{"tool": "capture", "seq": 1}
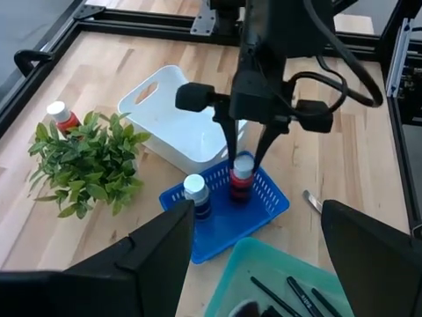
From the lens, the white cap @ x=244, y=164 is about 37.4cm away.
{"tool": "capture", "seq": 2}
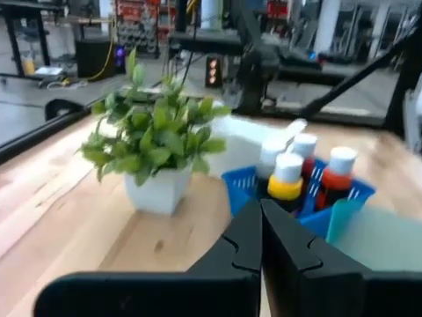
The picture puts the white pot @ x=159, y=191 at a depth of 33.2cm.
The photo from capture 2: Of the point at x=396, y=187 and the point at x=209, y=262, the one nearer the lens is the point at x=209, y=262.
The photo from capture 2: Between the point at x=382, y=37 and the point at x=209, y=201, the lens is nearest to the point at x=209, y=201.
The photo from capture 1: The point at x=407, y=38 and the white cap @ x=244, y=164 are 45.6cm apart.
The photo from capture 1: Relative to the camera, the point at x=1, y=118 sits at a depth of 56.3cm.
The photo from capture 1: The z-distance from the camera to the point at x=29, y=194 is 48.8cm.
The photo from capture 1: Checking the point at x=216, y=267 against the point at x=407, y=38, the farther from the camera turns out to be the point at x=407, y=38.
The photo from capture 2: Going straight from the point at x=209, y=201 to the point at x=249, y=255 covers 32.4cm.
